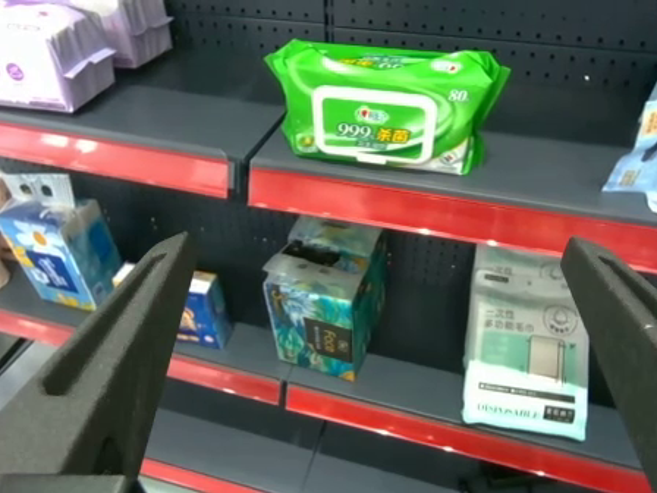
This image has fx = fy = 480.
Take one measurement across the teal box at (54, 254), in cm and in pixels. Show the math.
Physical size ~ 15.7 cm
Edge pixels: (25, 271), (106, 225)
Apparent size = sqrt((106 - 25)**2 + (271 - 225)**2) = 93 px
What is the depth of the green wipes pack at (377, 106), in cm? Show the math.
Physical size ~ 18.6 cm
Edge pixels: (286, 101), (487, 114)
Apparent size = sqrt((487 - 286)**2 + (114 - 101)**2) = 201 px
Distance = focal length * physical size / apparent size = 480 * 18.6 / 201 = 44.4 cm
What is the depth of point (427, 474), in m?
1.00
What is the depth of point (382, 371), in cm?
76.8
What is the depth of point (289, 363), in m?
0.77
